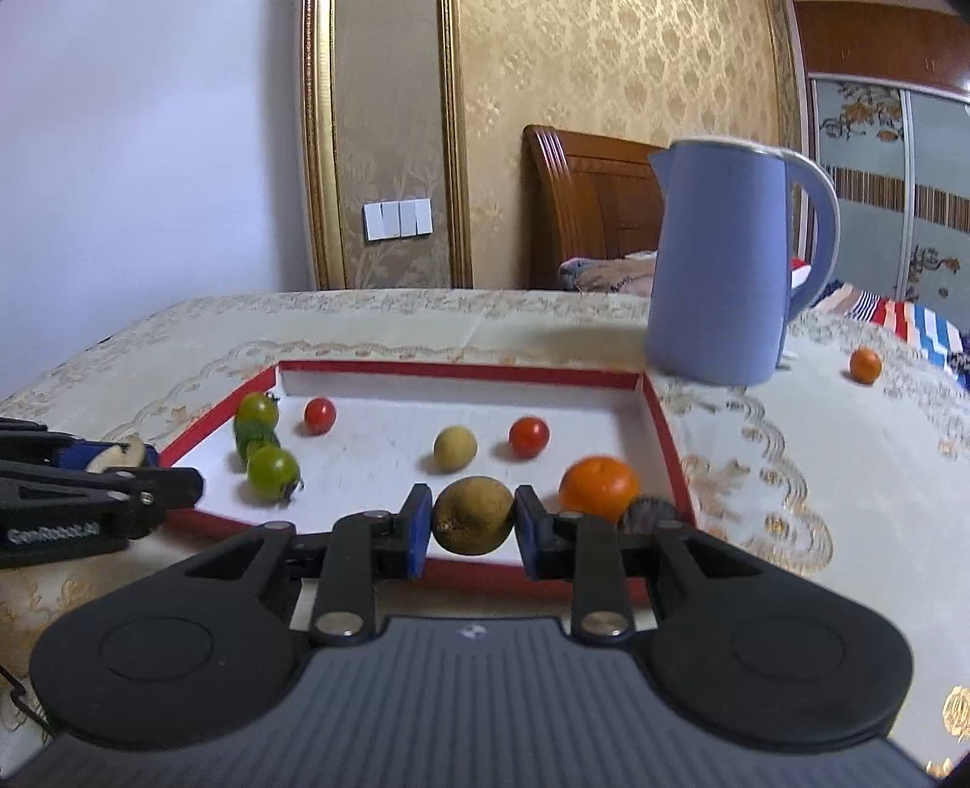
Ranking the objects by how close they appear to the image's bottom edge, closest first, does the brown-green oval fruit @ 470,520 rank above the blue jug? yes
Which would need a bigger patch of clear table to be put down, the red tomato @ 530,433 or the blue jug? the blue jug
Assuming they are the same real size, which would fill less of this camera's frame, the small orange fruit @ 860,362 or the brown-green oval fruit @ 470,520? the small orange fruit
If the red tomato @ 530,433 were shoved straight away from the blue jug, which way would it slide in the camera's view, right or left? left
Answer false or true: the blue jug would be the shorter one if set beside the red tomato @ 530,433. false
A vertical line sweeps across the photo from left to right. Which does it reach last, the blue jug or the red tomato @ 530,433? the blue jug
